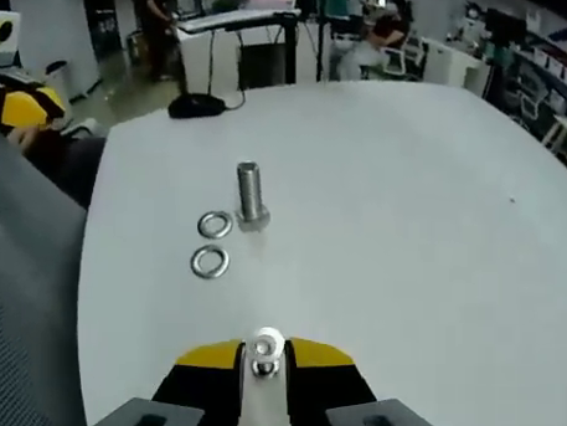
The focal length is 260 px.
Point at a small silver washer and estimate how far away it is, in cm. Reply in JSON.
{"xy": [205, 250], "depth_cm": 24.4}
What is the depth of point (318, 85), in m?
0.55
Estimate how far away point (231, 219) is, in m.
0.27
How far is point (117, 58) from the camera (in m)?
3.67
